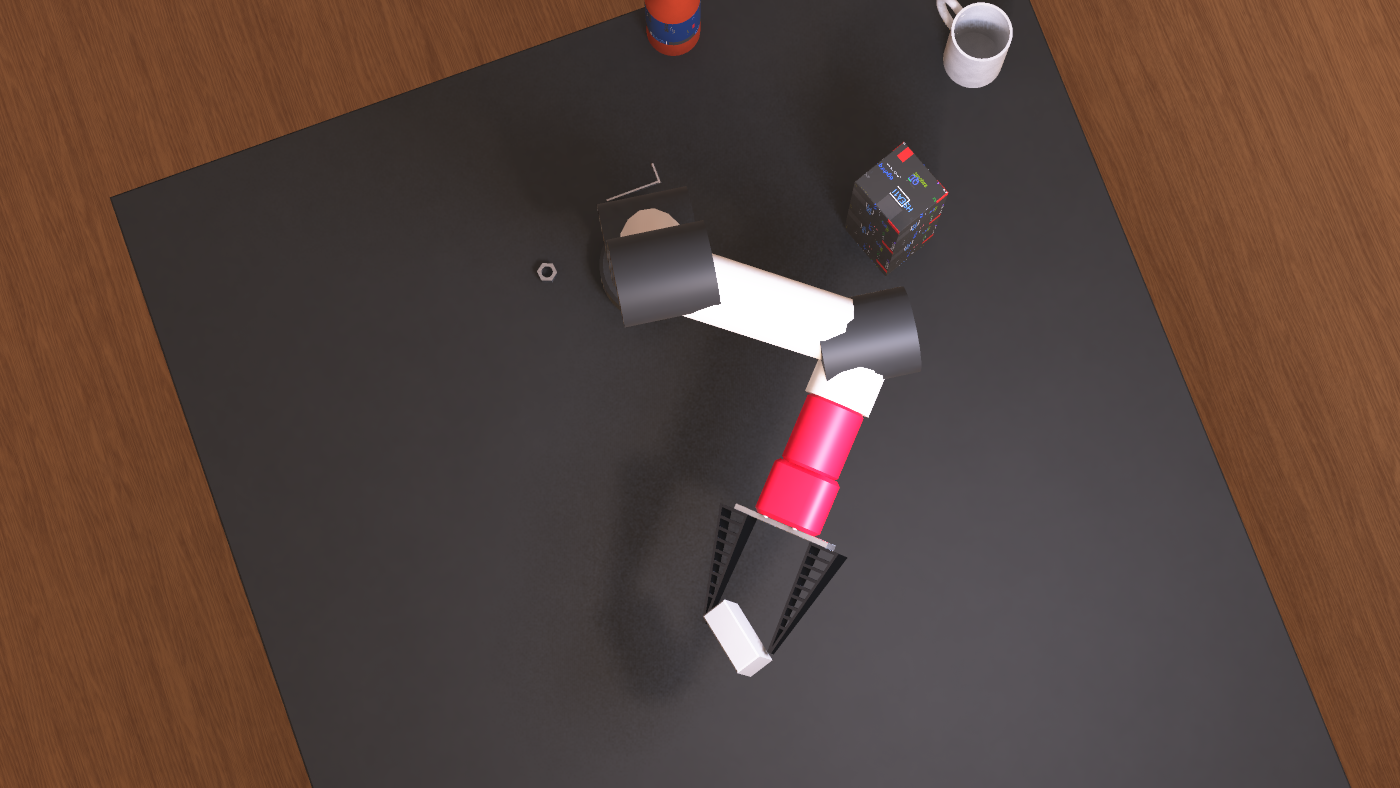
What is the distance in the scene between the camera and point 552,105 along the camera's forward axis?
300.0cm

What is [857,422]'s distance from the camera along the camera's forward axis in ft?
8.683

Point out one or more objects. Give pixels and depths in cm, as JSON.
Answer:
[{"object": "mug", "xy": [975, 42], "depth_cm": 300.8}, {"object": "hex key", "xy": [639, 188], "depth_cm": 298.1}]

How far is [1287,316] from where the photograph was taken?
3.921m

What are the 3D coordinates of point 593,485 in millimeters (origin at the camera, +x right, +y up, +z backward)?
(-115, -99, -2927)

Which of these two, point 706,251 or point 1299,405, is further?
point 1299,405

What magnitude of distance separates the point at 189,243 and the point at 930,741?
38.22 inches

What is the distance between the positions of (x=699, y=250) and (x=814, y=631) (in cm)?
53.2

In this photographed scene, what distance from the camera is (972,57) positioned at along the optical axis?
290.5 cm

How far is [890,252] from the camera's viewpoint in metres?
2.860

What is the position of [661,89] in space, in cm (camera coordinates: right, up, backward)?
(-4.3, 33.7, -300.3)

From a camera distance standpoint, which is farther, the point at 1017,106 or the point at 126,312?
the point at 126,312

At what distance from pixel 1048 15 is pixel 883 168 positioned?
4.304 ft

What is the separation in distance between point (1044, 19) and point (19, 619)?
1720mm

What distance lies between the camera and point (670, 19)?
2.881 m

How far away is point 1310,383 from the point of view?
3.904 m

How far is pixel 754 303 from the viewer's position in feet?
8.507

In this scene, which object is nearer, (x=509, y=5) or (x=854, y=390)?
(x=854, y=390)
